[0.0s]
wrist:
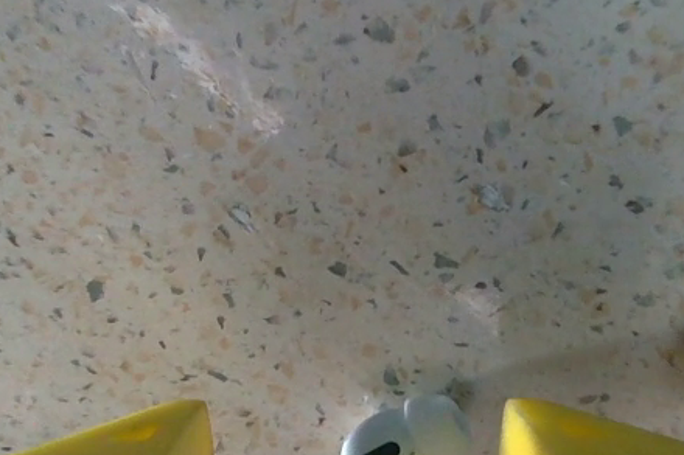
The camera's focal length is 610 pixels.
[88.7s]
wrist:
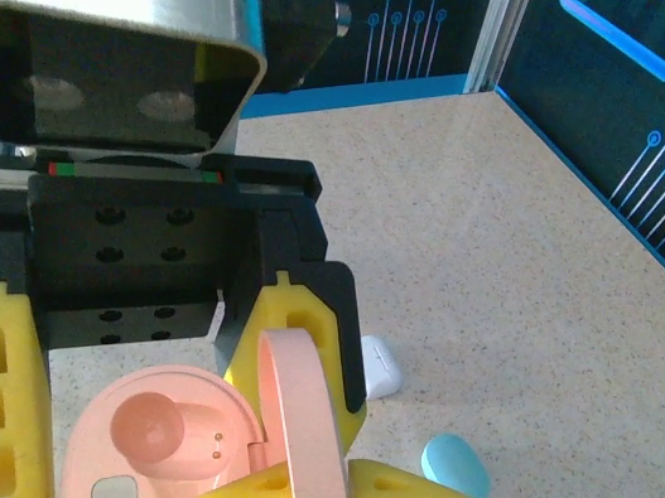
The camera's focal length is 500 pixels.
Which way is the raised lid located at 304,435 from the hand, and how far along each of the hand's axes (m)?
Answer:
0.004 m left, 0.022 m up, 0.011 m back
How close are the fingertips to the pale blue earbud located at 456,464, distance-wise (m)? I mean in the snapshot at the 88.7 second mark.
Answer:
approximately 0.319 m
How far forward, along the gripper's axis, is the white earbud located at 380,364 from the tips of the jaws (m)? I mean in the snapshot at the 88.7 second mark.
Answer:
approximately 0.300 m
